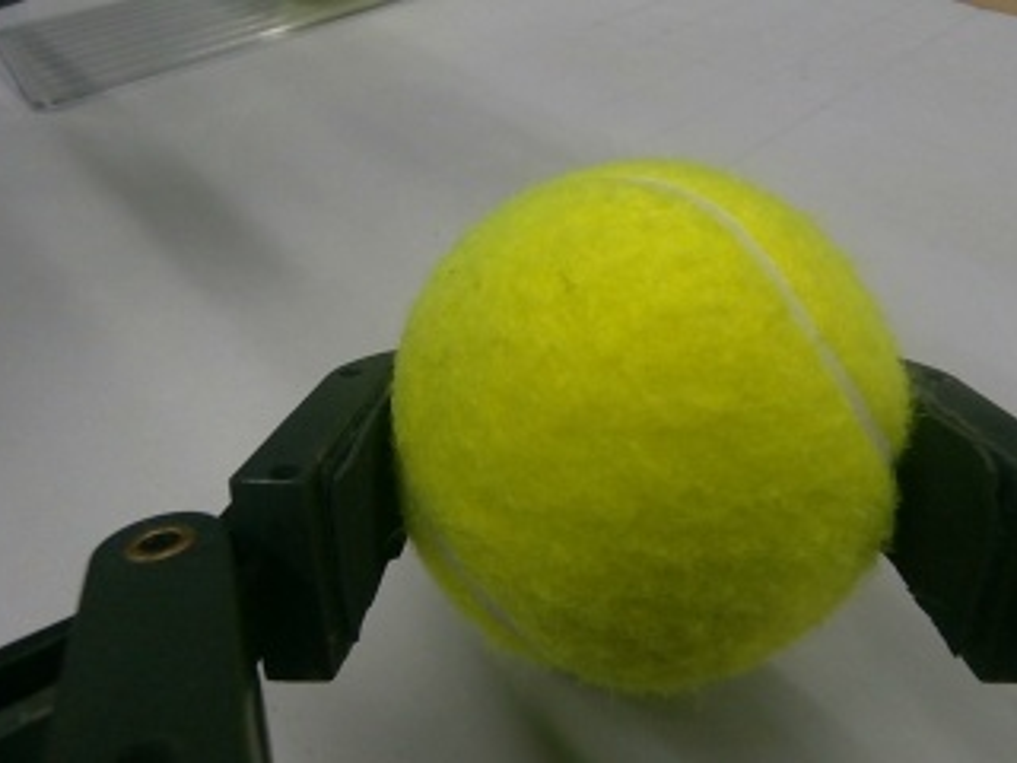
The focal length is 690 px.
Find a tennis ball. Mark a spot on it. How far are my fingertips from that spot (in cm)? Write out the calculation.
Where the fingertips would meet: pixel (631, 421), depth ~ 11.2 cm
Tennis ball: pixel (649, 395), depth ~ 5.8 cm
Ahead = object depth - fingertip depth = 5.8 - 11.2 = -5.4 cm
Right of the fingertips ~ -0.3 cm
Down from the fingertips ~ -0.5 cm
Total distance = sqrt(ahead**2 + right**2 + down**2) = sqrt((-5.4)**2 + (-0.3)**2 + (-0.5)**2) = 5.4 cm
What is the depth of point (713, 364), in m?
0.059
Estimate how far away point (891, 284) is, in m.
0.191
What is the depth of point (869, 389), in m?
0.066
